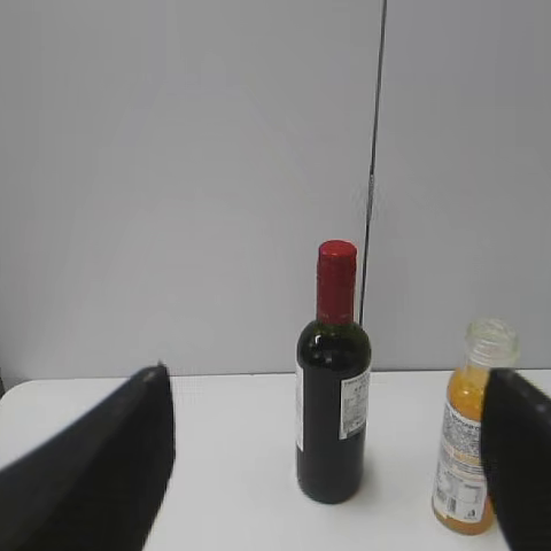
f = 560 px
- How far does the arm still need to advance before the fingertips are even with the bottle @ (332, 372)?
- Close to 10.9 inches.
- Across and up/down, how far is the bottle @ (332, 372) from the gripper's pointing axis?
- Shift 0.3 inches to the right and 6.4 inches down.
